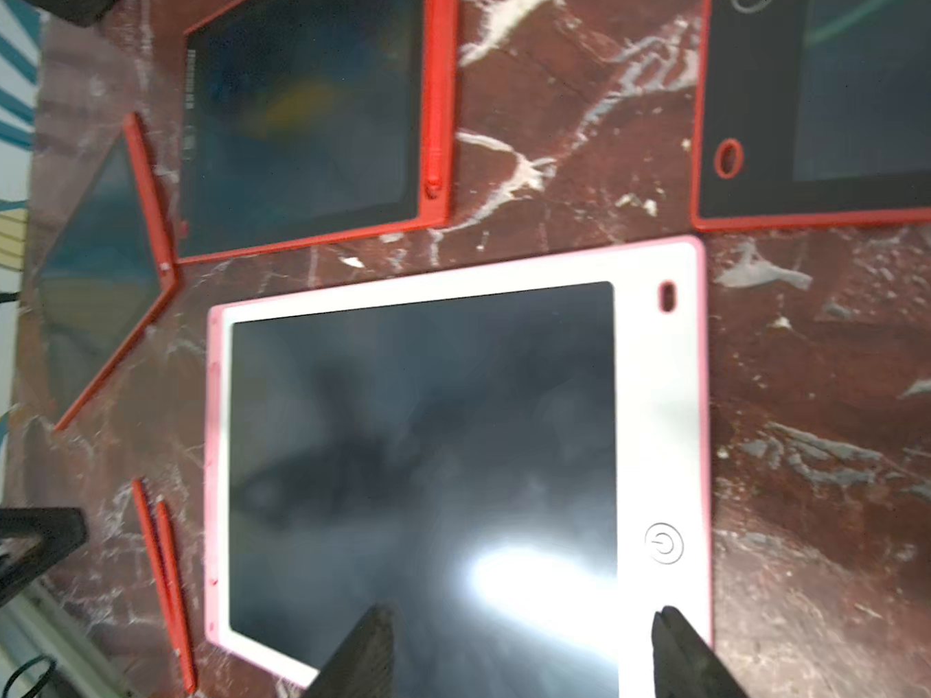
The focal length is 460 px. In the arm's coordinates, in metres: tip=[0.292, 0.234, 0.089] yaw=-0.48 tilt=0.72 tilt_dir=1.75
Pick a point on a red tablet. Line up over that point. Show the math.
Red tablet: at (321, 68)
Where the gripper would land: (622, 541)
Gap right in the image ≈ -0.154 m
Gap up in the image ≈ 0.206 m
Image right, in the arm's axes = (cos(yaw), sin(yaw)) = (cos(-0.48), sin(-0.48)) = (0.887, -0.462)
Image up, in the arm's axes = (-sin(yaw), cos(yaw)) = (0.462, 0.887)
Move = gap right * image right + gap up * image up = -0.154 * (0.887, -0.462) + 0.206 * (0.462, 0.887) = (-0.041, 0.254) m
Target = tip + move = (0.292, 0.234) + (-0.041, 0.254) = (0.251, 0.488) m
Length of the move = sqrt((-0.041)^2 + 0.254^2) = 0.257 m
Lined up to begin with (within 0.02 m)? 0.257 >= 0.02, so no
